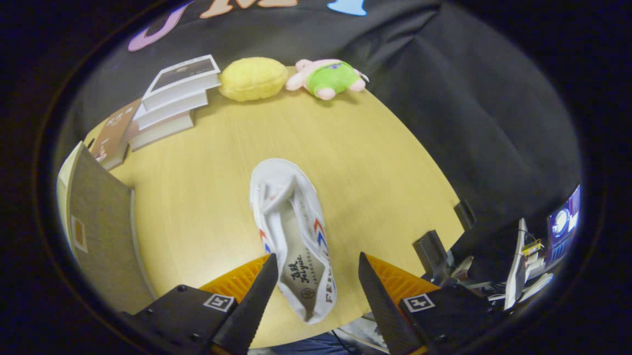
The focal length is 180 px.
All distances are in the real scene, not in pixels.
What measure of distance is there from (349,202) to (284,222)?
0.132 metres

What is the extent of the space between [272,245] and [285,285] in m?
0.053

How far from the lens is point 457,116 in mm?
544

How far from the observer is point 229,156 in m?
0.292

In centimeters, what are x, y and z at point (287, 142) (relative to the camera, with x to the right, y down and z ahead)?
(-5.5, -7.6, 33.1)

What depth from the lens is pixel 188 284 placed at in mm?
162

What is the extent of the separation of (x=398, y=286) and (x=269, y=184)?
192 millimetres

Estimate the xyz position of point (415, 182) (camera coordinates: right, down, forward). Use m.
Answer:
(0.207, 0.009, 0.337)

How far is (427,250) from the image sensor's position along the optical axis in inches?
9.44

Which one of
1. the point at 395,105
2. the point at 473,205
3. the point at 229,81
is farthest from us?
the point at 395,105

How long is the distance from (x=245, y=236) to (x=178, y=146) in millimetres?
251

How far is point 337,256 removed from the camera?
23.7 cm

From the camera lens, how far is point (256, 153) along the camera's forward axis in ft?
1.000

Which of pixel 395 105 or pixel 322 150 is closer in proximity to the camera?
pixel 322 150

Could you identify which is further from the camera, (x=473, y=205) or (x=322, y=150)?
(x=473, y=205)

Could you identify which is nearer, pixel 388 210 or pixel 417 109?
pixel 388 210

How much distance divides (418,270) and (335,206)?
0.682ft

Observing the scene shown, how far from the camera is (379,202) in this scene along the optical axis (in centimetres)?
30.0

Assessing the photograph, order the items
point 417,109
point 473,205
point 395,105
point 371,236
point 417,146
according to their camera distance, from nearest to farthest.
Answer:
point 371,236, point 417,146, point 473,205, point 417,109, point 395,105

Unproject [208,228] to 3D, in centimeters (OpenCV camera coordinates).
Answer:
(-15.7, 8.1, 21.8)

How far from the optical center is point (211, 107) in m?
0.348

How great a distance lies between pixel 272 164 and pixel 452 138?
2.534 feet

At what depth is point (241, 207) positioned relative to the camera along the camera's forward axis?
24.8 centimetres
